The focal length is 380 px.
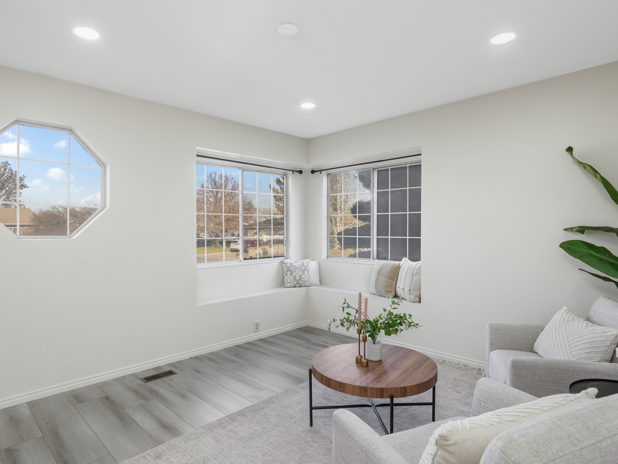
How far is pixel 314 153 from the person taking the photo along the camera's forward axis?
5268mm

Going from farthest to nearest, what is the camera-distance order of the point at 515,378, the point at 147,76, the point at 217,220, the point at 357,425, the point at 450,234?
the point at 217,220, the point at 450,234, the point at 147,76, the point at 515,378, the point at 357,425

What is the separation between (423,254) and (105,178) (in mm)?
3202

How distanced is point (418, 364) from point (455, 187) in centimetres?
194

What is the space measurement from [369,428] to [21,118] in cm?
332

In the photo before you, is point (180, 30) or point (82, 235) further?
point (82, 235)

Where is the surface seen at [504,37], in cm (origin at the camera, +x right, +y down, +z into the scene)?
(126, -126, 249)

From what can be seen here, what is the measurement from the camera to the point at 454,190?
3.81 meters

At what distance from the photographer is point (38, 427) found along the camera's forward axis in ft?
8.36

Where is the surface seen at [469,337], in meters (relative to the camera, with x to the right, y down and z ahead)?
(1.54, 1.02, 3.72)

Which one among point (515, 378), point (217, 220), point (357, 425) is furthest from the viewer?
point (217, 220)

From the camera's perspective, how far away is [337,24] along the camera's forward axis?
2320 millimetres

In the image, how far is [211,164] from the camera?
15.1 ft

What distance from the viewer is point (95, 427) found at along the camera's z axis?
256 cm

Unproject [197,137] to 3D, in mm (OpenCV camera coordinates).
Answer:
(-1197, -1012, 4074)

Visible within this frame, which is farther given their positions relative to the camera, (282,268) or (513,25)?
(282,268)

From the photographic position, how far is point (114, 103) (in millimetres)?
3447

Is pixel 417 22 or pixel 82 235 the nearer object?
pixel 417 22

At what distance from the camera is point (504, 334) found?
9.51 ft

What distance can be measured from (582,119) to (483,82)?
81cm

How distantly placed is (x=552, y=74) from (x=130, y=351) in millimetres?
4370

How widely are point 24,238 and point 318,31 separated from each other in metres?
2.70

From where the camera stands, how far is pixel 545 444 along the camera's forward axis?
88cm
